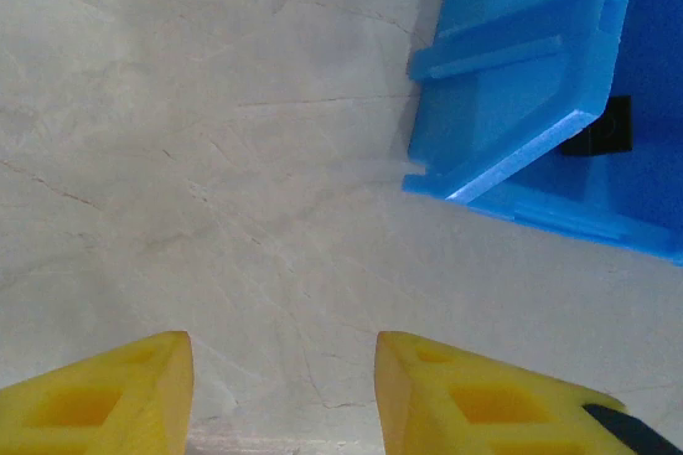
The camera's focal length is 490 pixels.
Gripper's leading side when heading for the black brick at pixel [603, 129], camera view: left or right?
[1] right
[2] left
1

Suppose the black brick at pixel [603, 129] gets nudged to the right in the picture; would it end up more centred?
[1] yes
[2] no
2

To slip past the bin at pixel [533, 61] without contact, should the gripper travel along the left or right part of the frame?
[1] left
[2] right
1

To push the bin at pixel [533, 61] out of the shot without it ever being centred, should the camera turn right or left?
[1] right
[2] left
2

